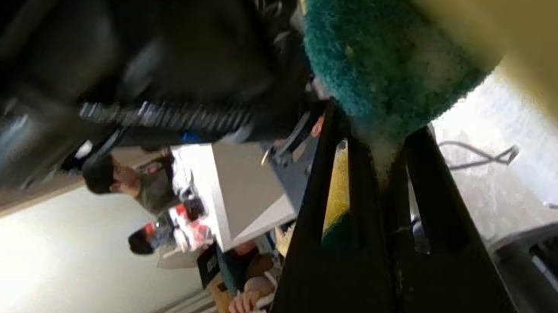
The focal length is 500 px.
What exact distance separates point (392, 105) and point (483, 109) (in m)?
0.228

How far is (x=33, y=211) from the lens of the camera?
3708mm

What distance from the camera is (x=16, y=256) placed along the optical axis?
12.485ft

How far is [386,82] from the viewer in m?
0.090

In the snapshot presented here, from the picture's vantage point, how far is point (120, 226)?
13.313 ft

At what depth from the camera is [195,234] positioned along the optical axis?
6.000ft

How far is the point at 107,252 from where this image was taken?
4110mm

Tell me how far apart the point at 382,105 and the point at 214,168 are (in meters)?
1.533

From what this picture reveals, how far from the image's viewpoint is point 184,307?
4.648 metres

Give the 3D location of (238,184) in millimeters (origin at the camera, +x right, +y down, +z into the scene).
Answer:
(-130, 93, 1698)

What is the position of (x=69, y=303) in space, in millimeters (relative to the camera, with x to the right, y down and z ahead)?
(-1652, 1163, 4176)

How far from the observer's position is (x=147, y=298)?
4501 millimetres

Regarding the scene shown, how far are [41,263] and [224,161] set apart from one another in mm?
2908

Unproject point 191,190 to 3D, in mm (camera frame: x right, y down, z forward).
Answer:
(-320, 122, 1892)

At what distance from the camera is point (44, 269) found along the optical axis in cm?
394.6
